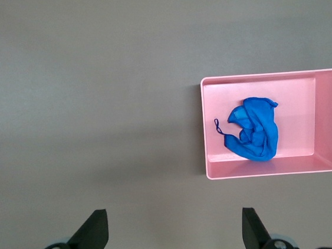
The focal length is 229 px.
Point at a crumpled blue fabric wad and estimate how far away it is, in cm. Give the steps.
Position in the image: (255, 130)
Endpoints: (246, 98), (246, 158)
Apparent size = 158 - 98 = 60 px
Real size ~ 16.2 cm
Depth = focal length * real size / apparent size = 229 * 16.2 / 60 = 61.8 cm
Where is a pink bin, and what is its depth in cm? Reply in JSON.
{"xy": [321, 123], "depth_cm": 59.5}
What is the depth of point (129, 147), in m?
0.644
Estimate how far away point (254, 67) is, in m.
0.603
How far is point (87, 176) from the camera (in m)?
0.661
